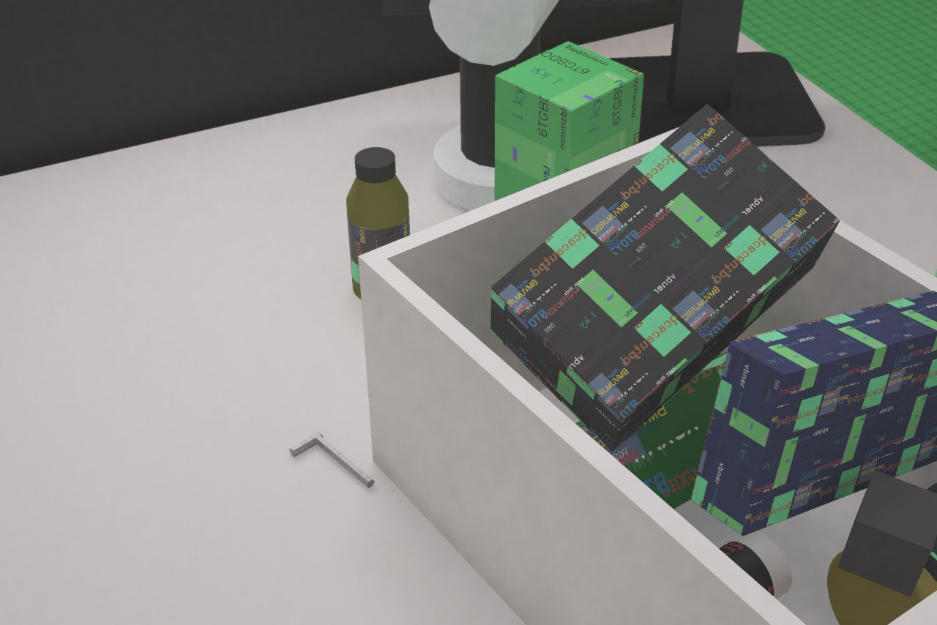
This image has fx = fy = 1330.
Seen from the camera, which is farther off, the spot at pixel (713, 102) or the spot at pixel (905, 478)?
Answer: spot at pixel (713, 102)
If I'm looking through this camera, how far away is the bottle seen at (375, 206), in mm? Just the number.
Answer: 982
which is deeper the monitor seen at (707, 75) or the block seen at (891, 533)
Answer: monitor
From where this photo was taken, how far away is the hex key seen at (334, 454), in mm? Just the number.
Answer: 895
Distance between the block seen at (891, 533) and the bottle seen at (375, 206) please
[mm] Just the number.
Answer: 462
